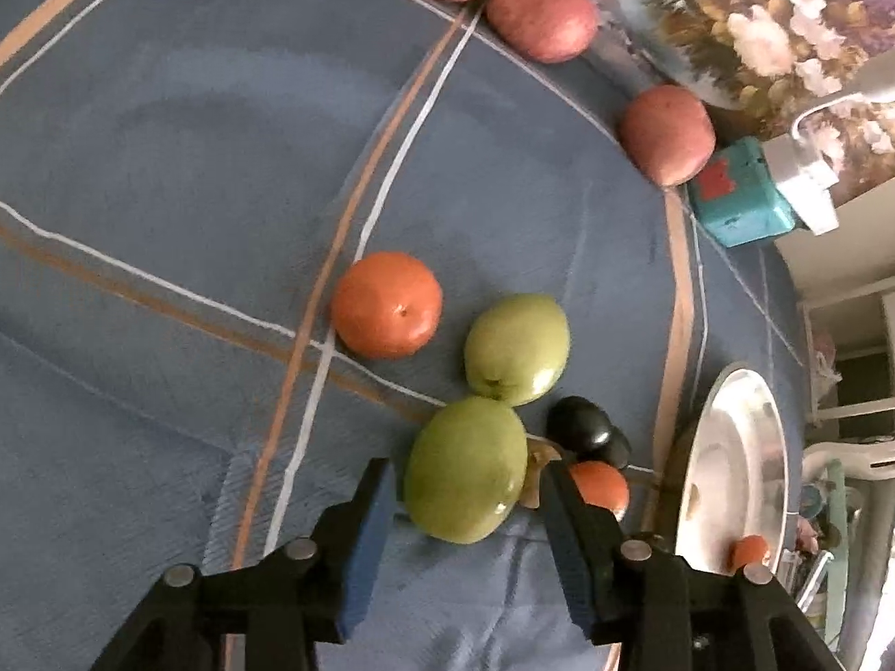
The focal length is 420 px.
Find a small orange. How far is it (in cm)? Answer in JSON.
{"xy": [385, 307], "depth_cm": 12.6}
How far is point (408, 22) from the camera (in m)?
0.182
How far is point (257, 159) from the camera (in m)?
0.133
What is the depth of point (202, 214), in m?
0.120
